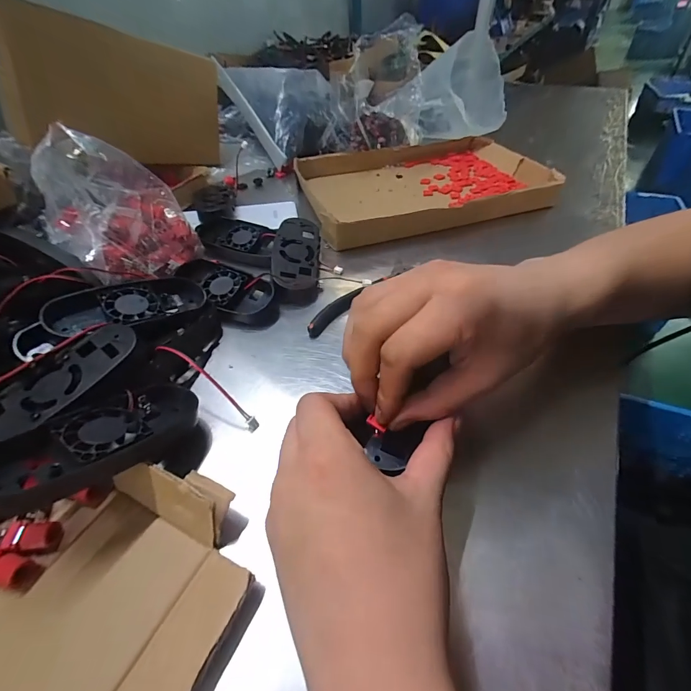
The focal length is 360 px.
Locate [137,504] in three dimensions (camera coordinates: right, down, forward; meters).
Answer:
(-0.128, 0.098, 0.224)

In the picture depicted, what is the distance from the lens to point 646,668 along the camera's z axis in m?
0.38

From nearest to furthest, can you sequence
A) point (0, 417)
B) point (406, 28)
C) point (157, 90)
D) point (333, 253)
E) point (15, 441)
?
point (15, 441), point (0, 417), point (333, 253), point (157, 90), point (406, 28)

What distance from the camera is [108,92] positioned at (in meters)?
0.46

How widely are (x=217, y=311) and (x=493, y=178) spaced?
453 mm

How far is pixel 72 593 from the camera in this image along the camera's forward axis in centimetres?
19.4

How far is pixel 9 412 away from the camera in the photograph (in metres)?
0.22

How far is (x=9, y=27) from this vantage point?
0.36 m

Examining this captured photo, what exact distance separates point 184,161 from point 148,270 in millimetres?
301

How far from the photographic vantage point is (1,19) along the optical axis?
13.95 inches

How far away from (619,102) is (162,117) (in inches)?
39.01

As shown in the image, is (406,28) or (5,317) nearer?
(5,317)

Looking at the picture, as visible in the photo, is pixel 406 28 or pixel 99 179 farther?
pixel 406 28

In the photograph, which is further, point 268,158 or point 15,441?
point 268,158

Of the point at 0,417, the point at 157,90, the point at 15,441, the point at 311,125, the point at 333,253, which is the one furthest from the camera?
the point at 311,125

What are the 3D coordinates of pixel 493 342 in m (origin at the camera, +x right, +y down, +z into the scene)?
(0.077, -0.002, 0.190)

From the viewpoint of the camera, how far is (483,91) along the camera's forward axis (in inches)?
26.23

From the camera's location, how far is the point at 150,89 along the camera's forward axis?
0.50m

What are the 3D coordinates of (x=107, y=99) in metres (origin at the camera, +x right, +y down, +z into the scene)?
(-0.304, -0.314, 0.463)

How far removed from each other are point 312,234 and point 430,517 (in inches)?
12.94

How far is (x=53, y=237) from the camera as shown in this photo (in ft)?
1.14

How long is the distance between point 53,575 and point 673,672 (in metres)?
0.57

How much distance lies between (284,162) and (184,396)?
46.2 cm
